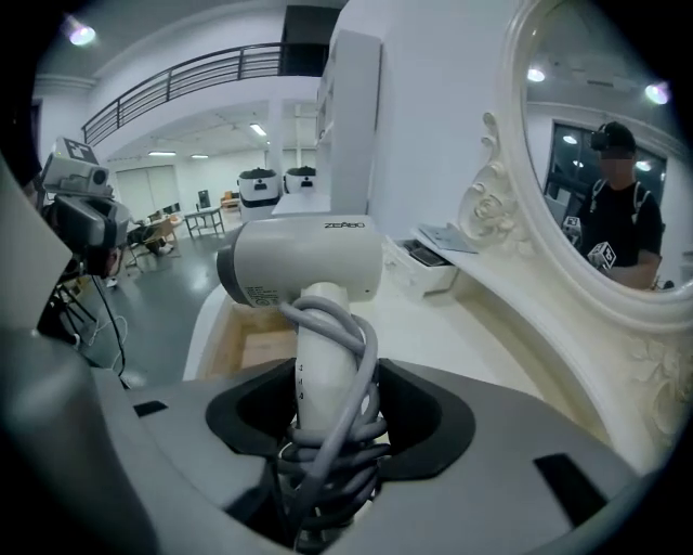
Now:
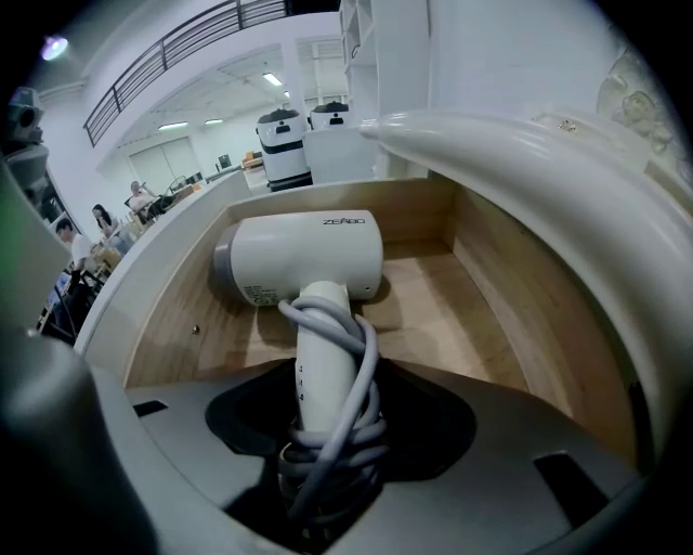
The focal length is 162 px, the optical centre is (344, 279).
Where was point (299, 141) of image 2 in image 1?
[273, 199]
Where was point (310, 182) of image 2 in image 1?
hidden
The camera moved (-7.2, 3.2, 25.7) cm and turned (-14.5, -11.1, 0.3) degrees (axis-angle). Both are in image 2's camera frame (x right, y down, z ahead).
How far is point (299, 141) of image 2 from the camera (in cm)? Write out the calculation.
Same point in image 1: (273, 199)
Lens distortion: too large to triangulate
Depth ≈ 151.2 cm
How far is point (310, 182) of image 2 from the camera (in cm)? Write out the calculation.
Same point in image 1: hidden, so can't triangulate
Depth ≈ 181.5 cm
